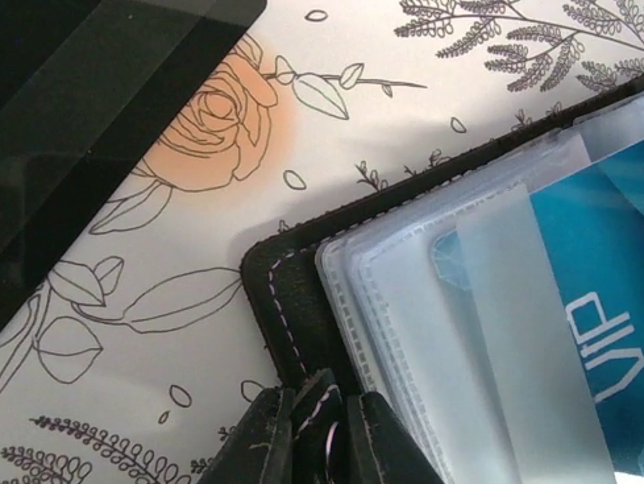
what is distance of the spot at [444, 90] to the camera
(in centimeters)
11.3 centimeters
what is distance of the spot at [156, 226] to the camera
(in centimeters)
9.0 centimeters
what is distance of the spot at [432, 371] to the camera
(in centimeters)
9.7 centimeters
what is distance of the spot at [551, 120] to the camera
(in centimeters)
12.4 centimeters
what is distance of the spot at [20, 232] to the camera
(in centimeters)
8.2 centimeters
